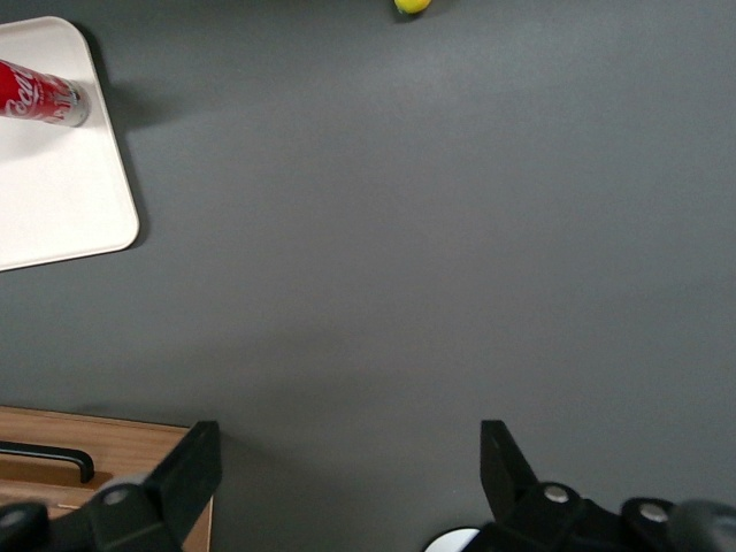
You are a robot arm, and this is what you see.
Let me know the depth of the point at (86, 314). I'd say 554 millimetres.
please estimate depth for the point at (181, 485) I'd say 113 millimetres.
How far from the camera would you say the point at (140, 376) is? It's about 574 millimetres away.
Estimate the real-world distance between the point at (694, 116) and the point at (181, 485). Around 630 millimetres.
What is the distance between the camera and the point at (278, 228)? 535 millimetres.
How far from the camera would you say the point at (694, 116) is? I'd estimate 512 millimetres.
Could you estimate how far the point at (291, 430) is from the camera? 596 millimetres.
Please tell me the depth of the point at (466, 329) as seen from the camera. The point at (466, 329) sits about 570 millimetres away.
